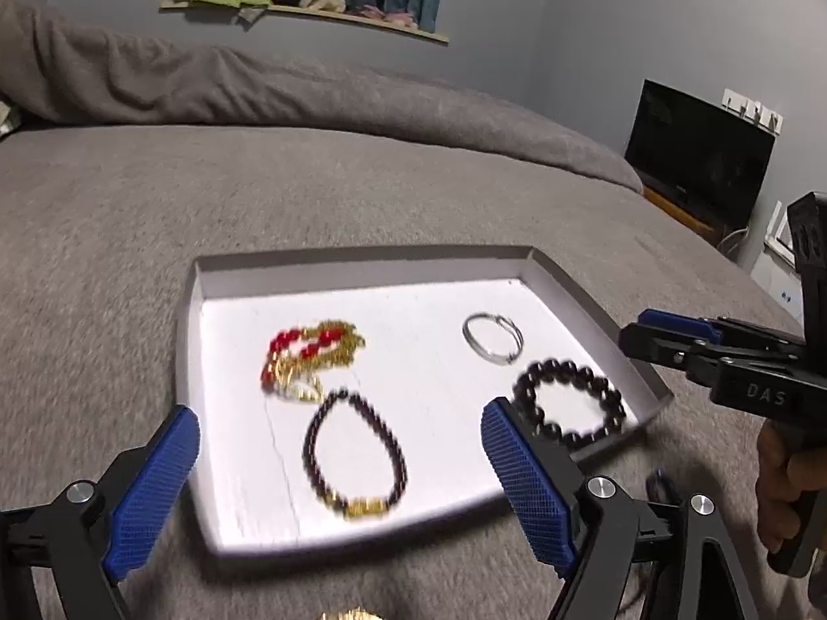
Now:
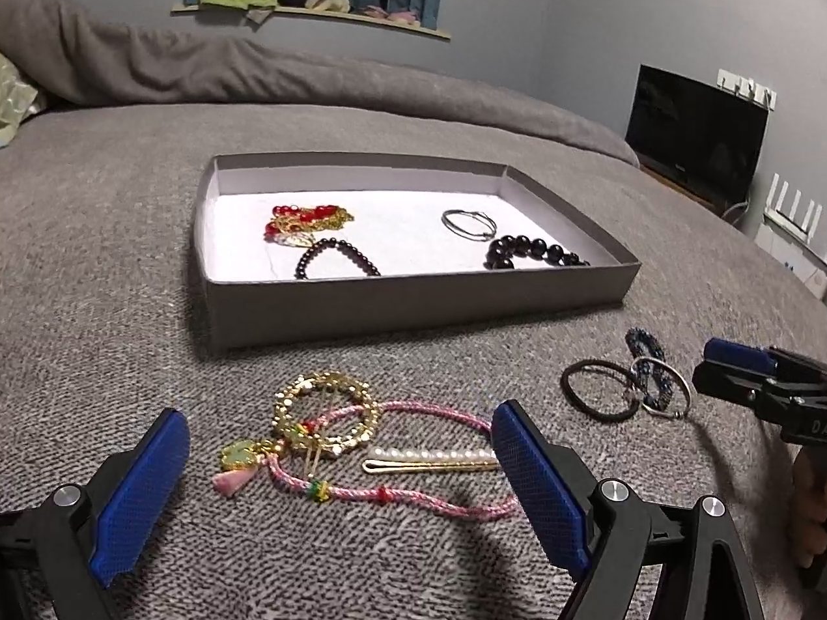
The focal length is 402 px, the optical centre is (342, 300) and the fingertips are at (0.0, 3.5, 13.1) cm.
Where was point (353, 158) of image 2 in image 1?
[360, 252]
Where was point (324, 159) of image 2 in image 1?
[326, 255]
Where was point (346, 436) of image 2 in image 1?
out of view
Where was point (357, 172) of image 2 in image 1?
[365, 268]
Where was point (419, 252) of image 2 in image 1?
[440, 398]
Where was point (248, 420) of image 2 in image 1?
out of view
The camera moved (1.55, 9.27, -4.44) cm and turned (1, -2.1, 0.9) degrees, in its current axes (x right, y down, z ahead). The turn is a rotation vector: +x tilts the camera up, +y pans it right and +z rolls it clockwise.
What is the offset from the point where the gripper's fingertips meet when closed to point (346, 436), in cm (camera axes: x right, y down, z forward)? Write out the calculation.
In image 1: out of view, so can't triangulate
Estimated depth ≈ 13.9 cm
Right of the camera ≈ 0.2 cm
Down from the camera ≈ 4.9 cm
Offset = (right, down, depth) - fingertips = (0.2, 4.9, 13.9) - (0.0, 3.5, 13.1) = (0.2, 1.4, 0.8) cm
Between the fingers? maybe
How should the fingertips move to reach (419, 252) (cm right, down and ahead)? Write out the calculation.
In image 1: (440, 398)
Lens distortion: small
Without the rotation = (440, 398) rotated by (-1, 2.1, -0.9) degrees = (458, 405)
Parallax in y = 405 - 252 = 153 px
Pixels from centre = 405 - 300 = 105 px
Depth = (focal length · move down - pixels from centre · move ahead) / parallax = (402 · 9.27 - 105 · (-4.44)) / 153 = (3726.54 - (-466.2)) / 153 = 4192.74 / 153 = 27.4 cm
Right of the camera = (x - centre x) · depth / focal length = (419 - 342) · 27.4 / 402 = 5.2 cm
Down from the camera = (y - centre y) · depth / focal length = (252 - 300) · 27.4 / 402 = -3.3 cm
Offset = (right, down, depth) - fingertips = (5.2, -3.3, 27.4) - (0.0, 3.5, 13.1) = (5.2, -6.8, 14.3) cm
Between the fingers? no
